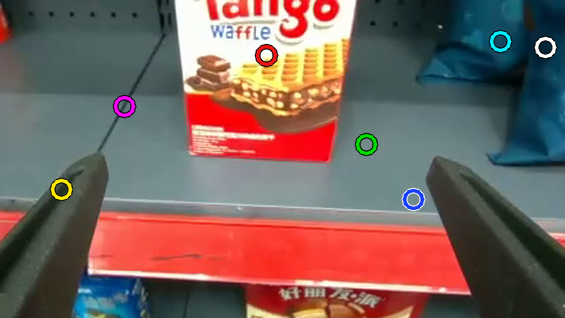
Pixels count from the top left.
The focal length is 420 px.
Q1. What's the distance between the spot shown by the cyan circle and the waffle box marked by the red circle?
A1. ~21.6 centimeters.

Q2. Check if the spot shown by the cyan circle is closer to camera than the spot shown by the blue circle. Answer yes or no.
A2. No.

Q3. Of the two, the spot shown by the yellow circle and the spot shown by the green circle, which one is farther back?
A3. The spot shown by the green circle.

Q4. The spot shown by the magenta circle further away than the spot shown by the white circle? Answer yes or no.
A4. Yes.

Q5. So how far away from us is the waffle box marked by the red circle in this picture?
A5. ~27.3 centimeters.

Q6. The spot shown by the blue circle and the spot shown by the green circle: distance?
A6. ~6.8 centimeters.

